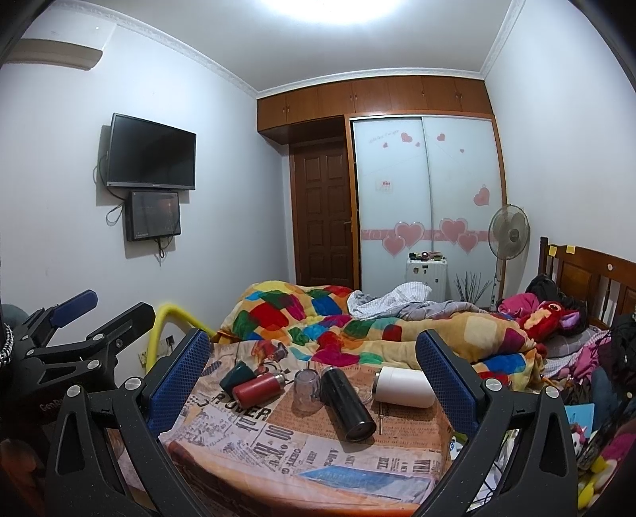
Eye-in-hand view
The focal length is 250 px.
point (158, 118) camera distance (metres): 1.23
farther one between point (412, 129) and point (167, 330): point (412, 129)
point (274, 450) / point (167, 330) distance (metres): 1.39
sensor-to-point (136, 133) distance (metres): 1.04
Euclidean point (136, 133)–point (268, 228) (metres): 1.89
